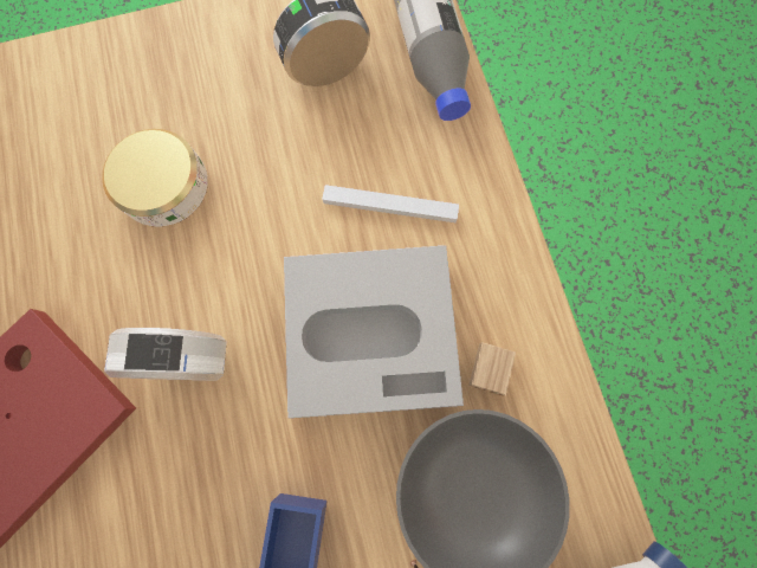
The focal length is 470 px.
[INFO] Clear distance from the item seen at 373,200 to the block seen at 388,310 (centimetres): 3.5
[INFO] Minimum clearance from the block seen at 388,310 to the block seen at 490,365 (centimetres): 1.2
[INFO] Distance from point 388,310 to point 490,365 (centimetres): 9.7
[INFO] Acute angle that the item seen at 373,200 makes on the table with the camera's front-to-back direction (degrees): 77
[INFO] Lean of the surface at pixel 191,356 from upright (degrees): 44
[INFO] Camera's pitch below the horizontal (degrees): 77
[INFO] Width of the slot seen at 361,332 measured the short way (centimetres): 4.3
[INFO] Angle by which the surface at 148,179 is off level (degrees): 0
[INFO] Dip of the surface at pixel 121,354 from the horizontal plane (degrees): 23
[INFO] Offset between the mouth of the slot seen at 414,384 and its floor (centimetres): 1.5
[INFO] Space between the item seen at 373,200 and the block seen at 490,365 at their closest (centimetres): 11.3
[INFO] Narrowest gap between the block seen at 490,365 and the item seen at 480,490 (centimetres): 2.2
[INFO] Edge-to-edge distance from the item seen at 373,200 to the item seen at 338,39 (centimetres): 10.3
